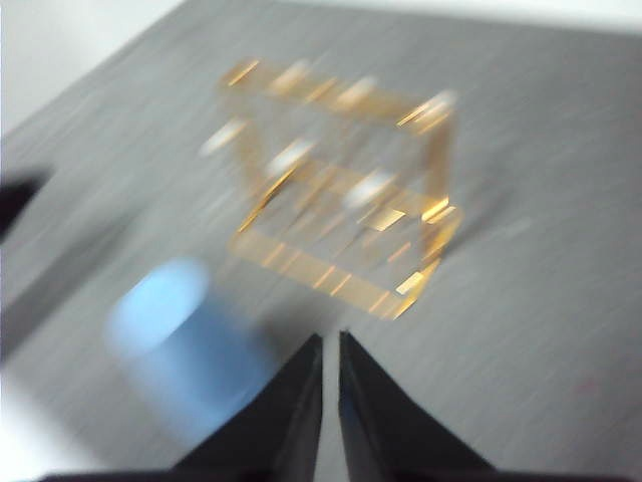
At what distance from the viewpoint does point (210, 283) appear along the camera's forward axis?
500 mm

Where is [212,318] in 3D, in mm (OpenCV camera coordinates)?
(-85, 58, 329)

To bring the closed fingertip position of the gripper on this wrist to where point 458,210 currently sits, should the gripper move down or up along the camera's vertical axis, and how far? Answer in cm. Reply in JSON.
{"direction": "up", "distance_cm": 6.2}

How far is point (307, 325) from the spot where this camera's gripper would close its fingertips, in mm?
328

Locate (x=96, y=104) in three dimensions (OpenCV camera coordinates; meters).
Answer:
(-0.398, -0.231, 0.779)

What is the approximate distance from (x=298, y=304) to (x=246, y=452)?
1.294 feet

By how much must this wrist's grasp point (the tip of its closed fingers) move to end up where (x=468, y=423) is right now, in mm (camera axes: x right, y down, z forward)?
(111, 118, 241)

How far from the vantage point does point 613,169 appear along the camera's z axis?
1.639 feet

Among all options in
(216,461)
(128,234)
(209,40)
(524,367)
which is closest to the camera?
(216,461)

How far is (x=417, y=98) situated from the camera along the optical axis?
2.097 feet

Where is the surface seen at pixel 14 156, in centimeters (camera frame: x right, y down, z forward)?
(-50.6, -13.4, 72.9)

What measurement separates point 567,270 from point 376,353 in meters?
0.199

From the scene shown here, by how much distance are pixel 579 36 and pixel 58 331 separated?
2.570ft

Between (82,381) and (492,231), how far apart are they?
0.442 meters

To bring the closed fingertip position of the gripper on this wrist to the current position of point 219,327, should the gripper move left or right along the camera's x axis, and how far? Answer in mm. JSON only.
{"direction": "left", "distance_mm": 83}

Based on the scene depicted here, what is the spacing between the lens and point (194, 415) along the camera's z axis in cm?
36.5

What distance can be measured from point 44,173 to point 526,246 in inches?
26.59

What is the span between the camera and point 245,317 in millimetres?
465

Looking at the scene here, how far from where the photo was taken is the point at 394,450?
0.231ft

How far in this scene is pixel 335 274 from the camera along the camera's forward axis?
18.78 inches

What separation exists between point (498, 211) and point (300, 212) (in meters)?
0.224

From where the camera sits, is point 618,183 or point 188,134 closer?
point 618,183

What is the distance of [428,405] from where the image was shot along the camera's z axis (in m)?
0.378

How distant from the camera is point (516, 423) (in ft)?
1.176

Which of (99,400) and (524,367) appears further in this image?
(99,400)

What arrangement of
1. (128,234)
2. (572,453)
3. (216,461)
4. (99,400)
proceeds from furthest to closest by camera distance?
(128,234) → (99,400) → (572,453) → (216,461)

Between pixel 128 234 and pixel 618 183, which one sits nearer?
pixel 618 183
